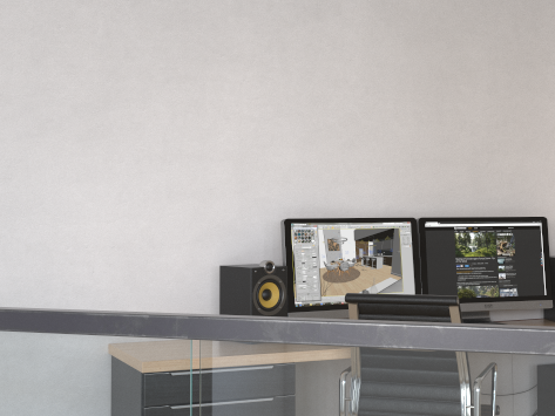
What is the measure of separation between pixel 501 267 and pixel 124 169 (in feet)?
6.24

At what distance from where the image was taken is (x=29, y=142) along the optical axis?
4450 mm

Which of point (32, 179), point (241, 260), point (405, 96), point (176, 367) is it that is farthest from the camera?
point (405, 96)

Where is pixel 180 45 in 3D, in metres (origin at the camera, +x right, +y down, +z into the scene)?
(-0.44, -0.73, 4.68)

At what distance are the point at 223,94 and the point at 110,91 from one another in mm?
511

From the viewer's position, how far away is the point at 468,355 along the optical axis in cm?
203

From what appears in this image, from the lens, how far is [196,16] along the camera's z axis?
471 cm

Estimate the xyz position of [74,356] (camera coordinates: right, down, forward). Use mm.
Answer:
(-454, 333, 2394)

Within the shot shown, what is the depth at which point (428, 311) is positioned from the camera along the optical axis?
4.05m

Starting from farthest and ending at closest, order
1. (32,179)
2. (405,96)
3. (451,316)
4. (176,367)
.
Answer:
1. (405,96)
2. (32,179)
3. (451,316)
4. (176,367)

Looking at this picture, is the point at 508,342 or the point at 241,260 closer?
the point at 508,342

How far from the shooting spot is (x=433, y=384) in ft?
6.74

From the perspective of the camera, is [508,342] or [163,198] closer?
[508,342]

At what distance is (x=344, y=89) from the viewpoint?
16.3 ft

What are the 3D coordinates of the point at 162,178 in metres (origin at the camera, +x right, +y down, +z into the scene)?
(-0.51, -0.13, 4.65)

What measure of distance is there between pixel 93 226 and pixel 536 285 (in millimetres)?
2194

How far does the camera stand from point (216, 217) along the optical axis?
15.6 ft

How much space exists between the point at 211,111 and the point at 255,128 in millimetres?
220

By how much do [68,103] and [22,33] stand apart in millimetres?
347

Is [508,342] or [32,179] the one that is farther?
[32,179]

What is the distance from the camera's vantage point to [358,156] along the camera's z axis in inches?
197

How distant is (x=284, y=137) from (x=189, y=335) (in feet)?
8.83

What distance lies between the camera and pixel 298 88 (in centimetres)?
489
